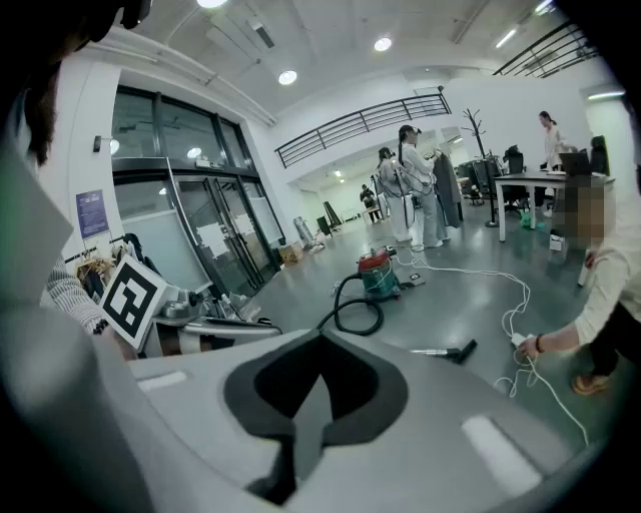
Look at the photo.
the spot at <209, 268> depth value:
203 cm
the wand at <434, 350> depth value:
69 cm
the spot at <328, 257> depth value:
341 cm
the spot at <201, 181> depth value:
216 cm
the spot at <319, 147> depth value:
440 cm
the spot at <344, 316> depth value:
135 cm
